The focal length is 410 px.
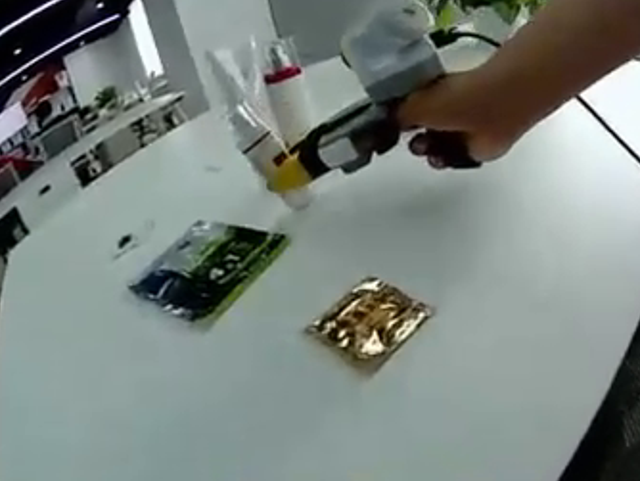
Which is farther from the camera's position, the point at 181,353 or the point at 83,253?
the point at 83,253

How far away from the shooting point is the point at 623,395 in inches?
6.45

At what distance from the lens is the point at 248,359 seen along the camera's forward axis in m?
0.26

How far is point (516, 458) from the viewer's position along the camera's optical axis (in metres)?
0.15

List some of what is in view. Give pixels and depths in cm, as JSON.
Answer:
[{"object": "gold sachet", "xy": [368, 320], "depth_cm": 25.4}, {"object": "table", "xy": [152, 439], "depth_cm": 22.9}, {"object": "green packet", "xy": [209, 265], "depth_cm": 37.3}]

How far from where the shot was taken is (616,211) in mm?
276

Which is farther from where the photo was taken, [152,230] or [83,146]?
[83,146]

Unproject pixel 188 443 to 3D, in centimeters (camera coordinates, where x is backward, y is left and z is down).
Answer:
(-21.9, 8.6, 11.9)

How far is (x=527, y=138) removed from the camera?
426 mm

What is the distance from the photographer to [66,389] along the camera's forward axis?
303 mm

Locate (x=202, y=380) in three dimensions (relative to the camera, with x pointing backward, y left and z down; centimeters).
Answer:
(-26.0, 8.4, 9.2)

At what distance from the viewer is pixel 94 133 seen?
272.9cm

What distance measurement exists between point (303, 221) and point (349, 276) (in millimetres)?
108

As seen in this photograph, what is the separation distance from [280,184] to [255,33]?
2.82 metres

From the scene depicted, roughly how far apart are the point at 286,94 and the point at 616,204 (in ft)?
1.15

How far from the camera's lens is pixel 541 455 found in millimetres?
148

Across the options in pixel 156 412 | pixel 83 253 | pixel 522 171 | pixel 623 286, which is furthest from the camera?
pixel 83 253

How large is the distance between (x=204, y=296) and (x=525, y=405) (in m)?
0.26
